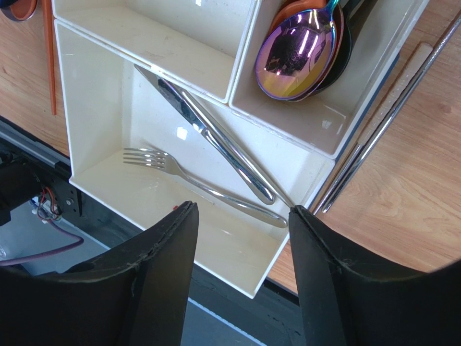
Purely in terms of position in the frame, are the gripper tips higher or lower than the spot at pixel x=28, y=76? lower
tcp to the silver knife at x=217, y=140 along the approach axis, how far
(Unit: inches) 5.2
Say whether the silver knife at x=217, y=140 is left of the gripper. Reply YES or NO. YES
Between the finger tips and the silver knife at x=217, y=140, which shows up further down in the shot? the finger tips
